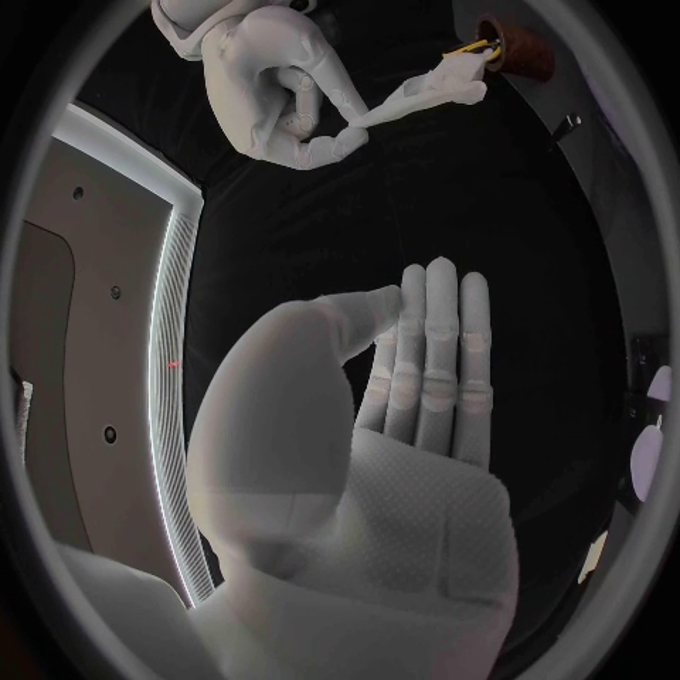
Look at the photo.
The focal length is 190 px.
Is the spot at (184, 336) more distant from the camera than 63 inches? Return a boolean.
false
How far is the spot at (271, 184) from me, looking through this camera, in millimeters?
About 755 millimeters.
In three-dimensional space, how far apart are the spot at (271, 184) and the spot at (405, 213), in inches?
Around 25.3 inches.
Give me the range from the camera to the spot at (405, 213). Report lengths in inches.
20.4 inches.
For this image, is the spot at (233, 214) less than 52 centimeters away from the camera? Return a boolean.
false
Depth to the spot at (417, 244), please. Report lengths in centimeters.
It's about 50.2 centimeters away.
